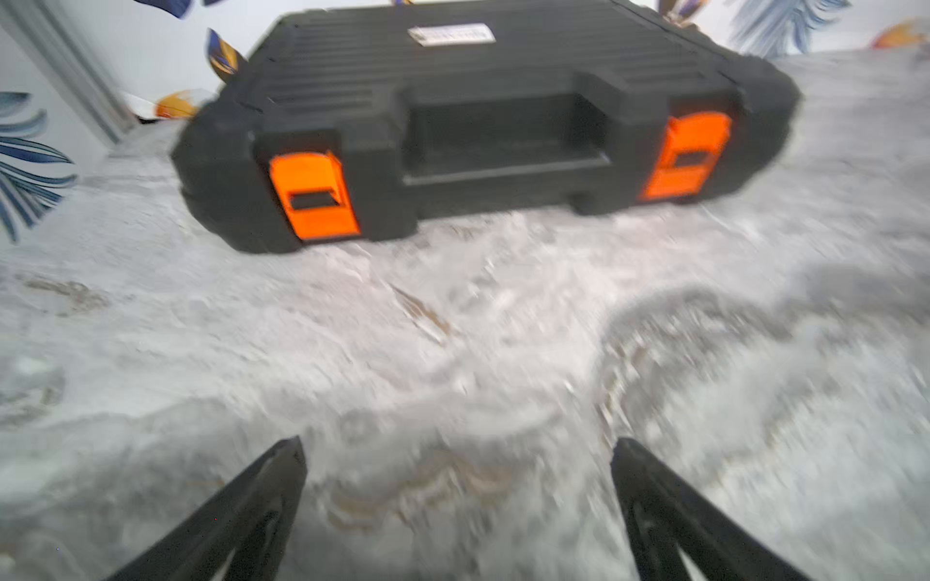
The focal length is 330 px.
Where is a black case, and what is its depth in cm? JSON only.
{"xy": [531, 119], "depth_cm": 21.0}
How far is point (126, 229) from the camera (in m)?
0.240
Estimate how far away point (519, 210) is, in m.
0.241
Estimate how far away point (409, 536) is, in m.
0.121
